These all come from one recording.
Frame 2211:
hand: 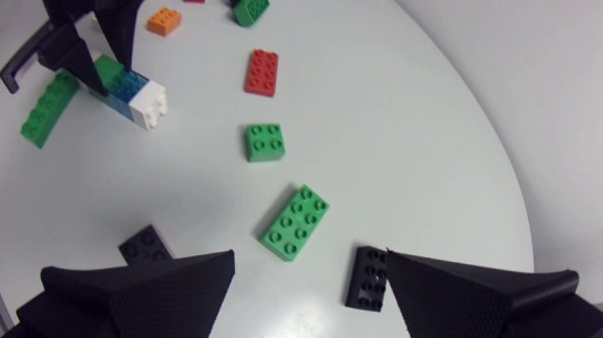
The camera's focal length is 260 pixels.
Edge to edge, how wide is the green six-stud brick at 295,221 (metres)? 0.031 m
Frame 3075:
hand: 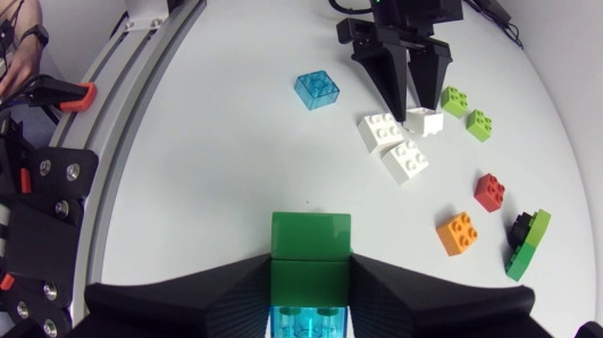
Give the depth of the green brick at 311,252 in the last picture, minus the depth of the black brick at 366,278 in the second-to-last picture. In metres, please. -0.134 m
